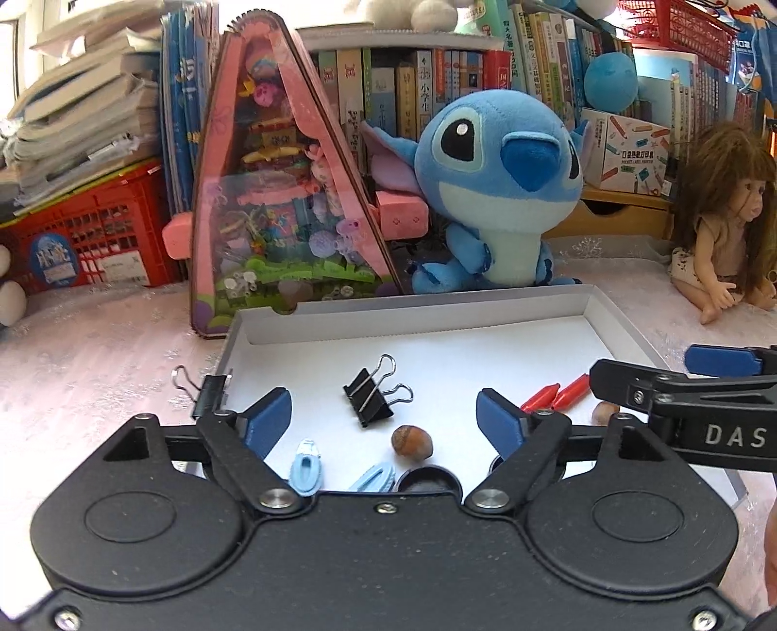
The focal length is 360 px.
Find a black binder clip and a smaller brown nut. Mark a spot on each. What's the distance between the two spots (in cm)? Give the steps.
Black binder clip: at (365, 395), depth ≈ 21.9 cm
Smaller brown nut: at (411, 443), depth ≈ 18.2 cm
Difference in the image plane ≈ 3.2 cm
Depth difference = 21.9 - 18.2 = 3.7 cm
Total distance = √(difference in the image plane² + depth difference²) = √(3.2² + 3.7²) = 4.9 cm
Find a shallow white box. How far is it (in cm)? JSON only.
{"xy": [514, 342], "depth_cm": 26.9}
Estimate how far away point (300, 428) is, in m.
0.21
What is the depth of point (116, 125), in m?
0.24
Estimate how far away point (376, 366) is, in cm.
25.5
